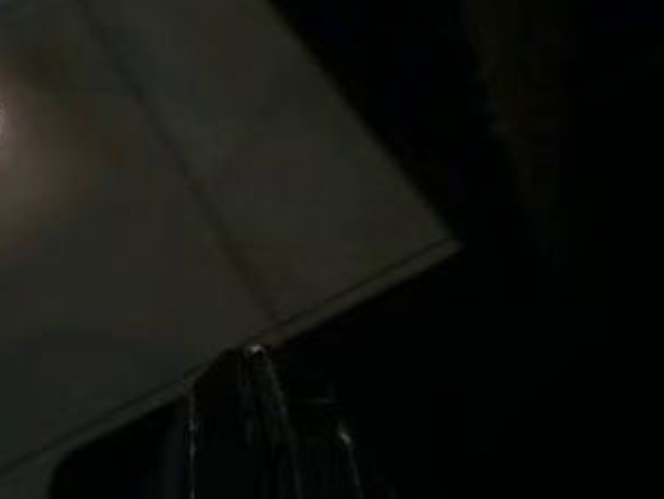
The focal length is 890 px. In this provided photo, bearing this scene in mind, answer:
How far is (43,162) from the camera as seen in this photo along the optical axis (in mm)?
976

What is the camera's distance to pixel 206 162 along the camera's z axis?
958 millimetres

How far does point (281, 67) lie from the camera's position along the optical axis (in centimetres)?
100.2

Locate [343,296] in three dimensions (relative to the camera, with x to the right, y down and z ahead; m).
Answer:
(0.009, 0.046, 0.882)

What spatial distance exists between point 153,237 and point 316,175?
0.180 m

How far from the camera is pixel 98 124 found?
99.2cm

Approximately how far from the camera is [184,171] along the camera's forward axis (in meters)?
0.956

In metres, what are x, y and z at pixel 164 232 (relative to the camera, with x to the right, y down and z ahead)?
(-0.174, -0.017, 0.925)

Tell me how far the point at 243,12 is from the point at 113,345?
1.375 feet

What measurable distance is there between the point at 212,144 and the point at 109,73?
0.165 metres

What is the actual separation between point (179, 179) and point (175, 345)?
186mm

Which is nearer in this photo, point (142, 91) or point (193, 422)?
point (193, 422)

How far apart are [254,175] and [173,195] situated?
0.089m

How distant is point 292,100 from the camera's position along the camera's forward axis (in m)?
0.982

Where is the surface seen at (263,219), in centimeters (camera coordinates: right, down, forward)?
(-7.1, -3.0, 92.3)

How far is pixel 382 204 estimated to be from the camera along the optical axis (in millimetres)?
921

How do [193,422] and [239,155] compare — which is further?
[239,155]

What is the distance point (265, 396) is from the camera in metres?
0.094

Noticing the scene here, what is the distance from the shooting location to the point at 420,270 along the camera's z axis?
2.901ft

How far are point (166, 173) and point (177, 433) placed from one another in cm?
88.8
